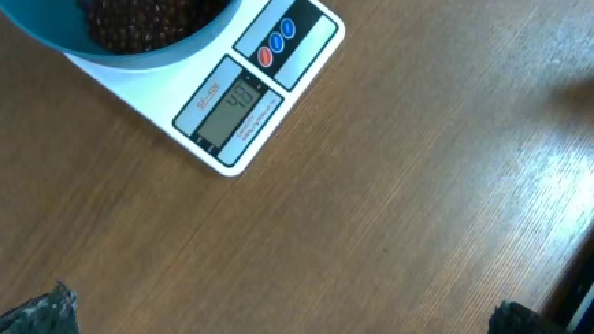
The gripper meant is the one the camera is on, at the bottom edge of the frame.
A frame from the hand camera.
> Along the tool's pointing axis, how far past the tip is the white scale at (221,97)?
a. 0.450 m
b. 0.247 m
b
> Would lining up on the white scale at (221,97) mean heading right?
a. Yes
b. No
b
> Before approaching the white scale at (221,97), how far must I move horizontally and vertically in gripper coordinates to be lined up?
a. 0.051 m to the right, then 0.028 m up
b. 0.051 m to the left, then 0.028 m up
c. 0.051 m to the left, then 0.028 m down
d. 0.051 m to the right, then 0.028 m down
c
